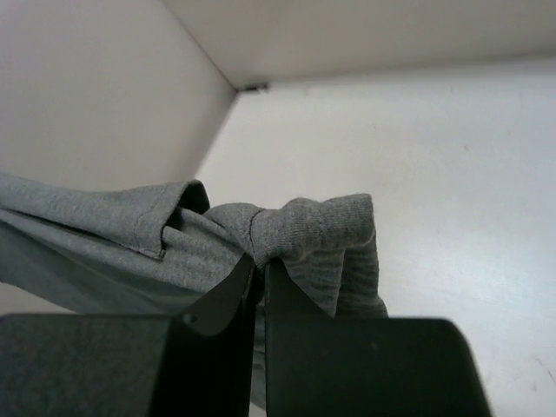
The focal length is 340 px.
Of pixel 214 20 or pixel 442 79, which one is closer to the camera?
pixel 442 79

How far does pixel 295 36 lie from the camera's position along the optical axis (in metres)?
0.86

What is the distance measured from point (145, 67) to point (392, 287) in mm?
844

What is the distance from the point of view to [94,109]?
84.2 cm

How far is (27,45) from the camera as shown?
714 mm

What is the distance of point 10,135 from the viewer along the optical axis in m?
0.72

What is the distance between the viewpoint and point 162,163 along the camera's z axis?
40.04 inches

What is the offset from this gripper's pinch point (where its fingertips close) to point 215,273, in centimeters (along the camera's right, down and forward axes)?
(-2.2, 1.0, 0.1)

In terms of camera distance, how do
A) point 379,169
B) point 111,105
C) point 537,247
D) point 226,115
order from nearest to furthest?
point 537,247 → point 379,169 → point 111,105 → point 226,115

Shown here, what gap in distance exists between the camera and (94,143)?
85.6cm

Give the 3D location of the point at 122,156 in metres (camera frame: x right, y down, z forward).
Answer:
(-0.422, -0.155, 0.920)

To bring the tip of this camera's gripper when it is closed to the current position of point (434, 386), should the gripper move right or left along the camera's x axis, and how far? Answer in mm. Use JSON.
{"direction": "right", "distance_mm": 20}

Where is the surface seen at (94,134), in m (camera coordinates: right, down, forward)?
(-0.465, -0.201, 0.852)

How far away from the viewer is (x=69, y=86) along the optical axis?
0.79 metres

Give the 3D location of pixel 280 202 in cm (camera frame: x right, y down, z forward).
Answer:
(0.4, -2.5, 77.3)

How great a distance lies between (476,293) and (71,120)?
91.4 cm

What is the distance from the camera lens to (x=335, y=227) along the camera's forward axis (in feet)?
0.40

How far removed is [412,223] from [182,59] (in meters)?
0.82

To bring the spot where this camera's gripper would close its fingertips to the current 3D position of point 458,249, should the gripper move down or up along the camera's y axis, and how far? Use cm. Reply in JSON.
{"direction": "down", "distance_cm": 4.1}

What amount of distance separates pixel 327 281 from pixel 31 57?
877 millimetres

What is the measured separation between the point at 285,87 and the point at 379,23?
0.29 m

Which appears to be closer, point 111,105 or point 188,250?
point 188,250

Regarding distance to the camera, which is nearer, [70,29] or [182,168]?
[70,29]

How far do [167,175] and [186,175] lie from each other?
70 millimetres

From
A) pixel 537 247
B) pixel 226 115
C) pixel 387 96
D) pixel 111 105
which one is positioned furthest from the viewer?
pixel 226 115

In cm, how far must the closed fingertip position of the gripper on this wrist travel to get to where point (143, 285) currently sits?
7.3

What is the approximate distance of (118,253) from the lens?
6.75 inches
